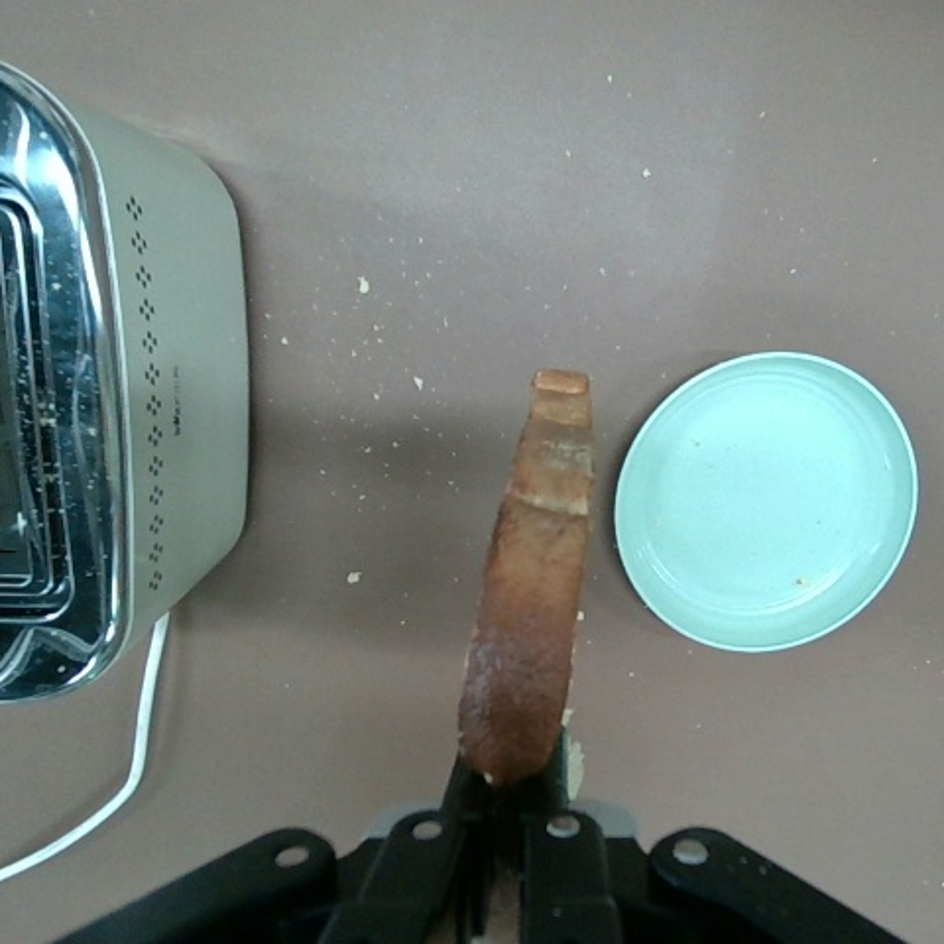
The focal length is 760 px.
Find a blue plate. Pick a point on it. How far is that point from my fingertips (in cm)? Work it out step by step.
Where the fingertips would meet: pixel (513, 768), depth ~ 16.4 cm
Blue plate: pixel (766, 492), depth ~ 50.1 cm
Ahead = object depth - fingertip depth = 50.1 - 16.4 = 33.7 cm
Right of the fingertips ~ 14.5 cm
Down from the fingertips ~ -5.4 cm
Straight-line distance = sqrt(ahead**2 + right**2 + down**2) = sqrt(33.7**2 + 14.5**2 + (-5.4)**2) = 37.1 cm
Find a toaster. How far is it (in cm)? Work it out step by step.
Location: (89, 345)
Opposite edges: (86, 107), (86, 681)
Size in the image = 681 - 107 = 574 px
Actual size ~ 22.7 cm
Distance = focal length * actual size / size in the image = 760 * 22.7 / 574 = 30.1 cm
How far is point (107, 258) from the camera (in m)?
0.279
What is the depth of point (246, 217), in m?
0.439
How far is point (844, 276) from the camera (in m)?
0.477
